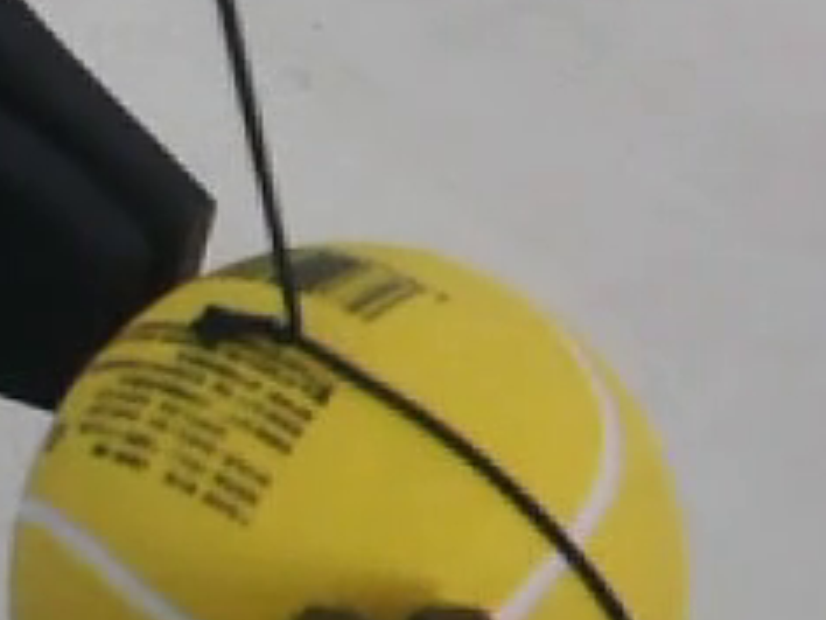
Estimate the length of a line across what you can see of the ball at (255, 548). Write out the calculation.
Actual size ~ 4.9 cm
Edges: (11, 579), (678, 497)
Size in pixels = sqrt((678 - 11)**2 + (579 - 497)**2) = 672 px
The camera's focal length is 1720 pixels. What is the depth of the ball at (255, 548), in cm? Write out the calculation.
Depth = focal length * actual size / size in pixels = 1720 * 4.9 / 672 = 12.5 cm
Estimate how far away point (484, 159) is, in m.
0.396
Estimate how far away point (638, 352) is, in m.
0.343
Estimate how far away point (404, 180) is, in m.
0.391
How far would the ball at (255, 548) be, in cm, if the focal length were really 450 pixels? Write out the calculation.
Depth = focal length * actual size / size in pixels = 450 * 4.9 / 672 = 3.3 cm
